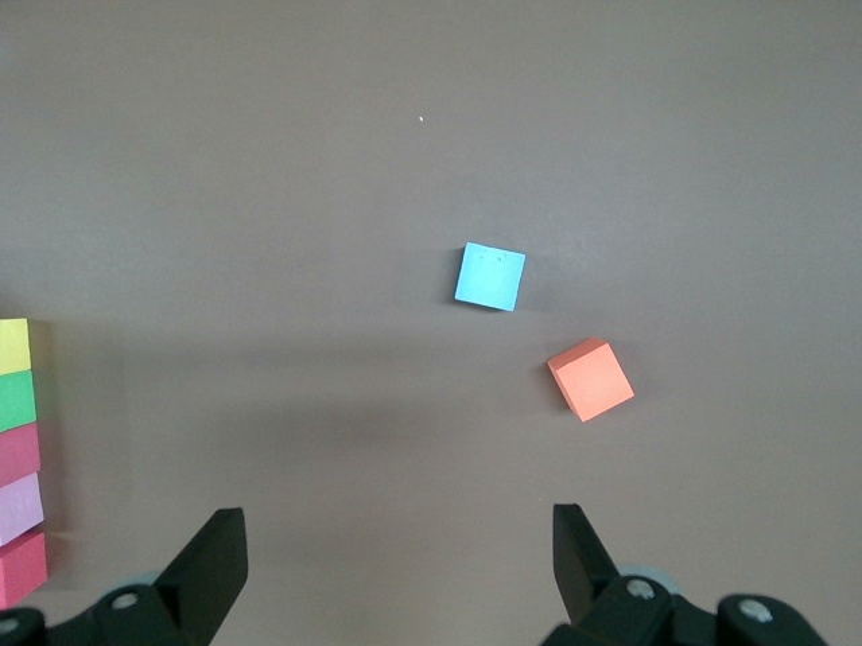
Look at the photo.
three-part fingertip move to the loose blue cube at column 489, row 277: 7 centimetres to the right, 6 centimetres up, 37 centimetres forward.
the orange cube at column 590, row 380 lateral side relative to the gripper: Right.
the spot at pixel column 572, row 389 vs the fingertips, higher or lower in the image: Higher.
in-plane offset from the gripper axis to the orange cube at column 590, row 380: 18 centimetres to the right, 4 centimetres down.
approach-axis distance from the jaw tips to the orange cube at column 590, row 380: 37 centimetres.
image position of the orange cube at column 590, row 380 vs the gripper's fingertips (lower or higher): Higher.
